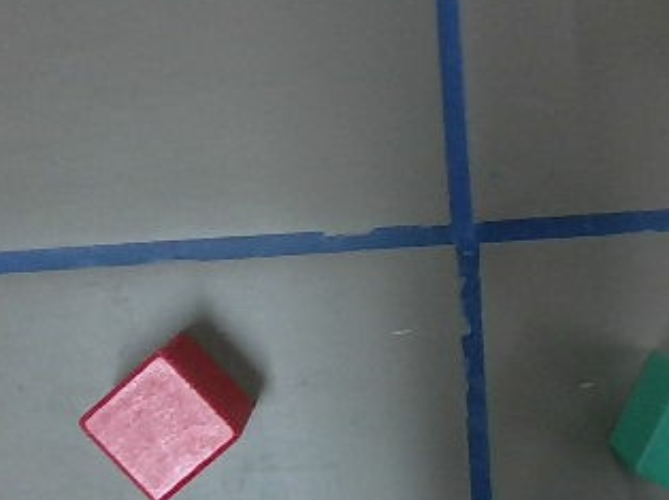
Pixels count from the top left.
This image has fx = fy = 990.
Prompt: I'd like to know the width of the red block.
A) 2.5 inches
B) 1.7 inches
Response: A)

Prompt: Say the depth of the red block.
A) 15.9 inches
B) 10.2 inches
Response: A)

